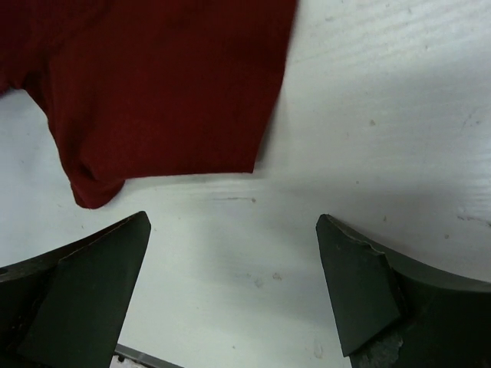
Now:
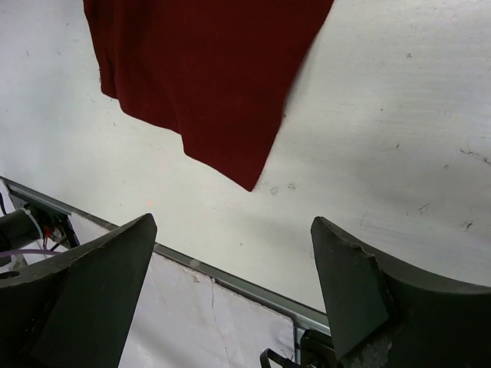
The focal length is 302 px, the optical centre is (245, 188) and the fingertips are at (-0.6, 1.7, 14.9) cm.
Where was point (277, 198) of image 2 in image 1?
[264, 291]
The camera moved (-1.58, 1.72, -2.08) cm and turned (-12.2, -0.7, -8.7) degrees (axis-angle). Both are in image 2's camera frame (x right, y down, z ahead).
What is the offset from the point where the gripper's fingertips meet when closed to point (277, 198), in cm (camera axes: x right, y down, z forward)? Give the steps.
Same point in image 1: (264, 291)
Lens distortion: small
With the camera's turn undone = (264, 291) rotated by (12.2, 0.7, 8.7) degrees = (256, 225)
Parallax in y = 225 - 198 = 27 px
Pixels from centre = 225 - 188 = 37 px
Depth = (focal length × move down - pixels from centre × move ahead) / parallax = (302 × 1.72 - 37 × (-2.08)) / 27 = (519.44 - (-76.96)) / 27 = 596.4 / 27 = 22.1 cm
Right of the camera = (x - centre x) × depth / focal length = (277 - 245) × 22.1 / 302 = 2.3 cm
Down from the camera = (y - centre y) × depth / focal length = (198 - 188) × 22.1 / 302 = 0.7 cm
Offset = (right, down, depth) - fingertips = (2.3, 0.7, 22.1) - (-0.6, 1.7, 14.9) = (2.9, -1.0, 7.2) cm
Between the fingers? no
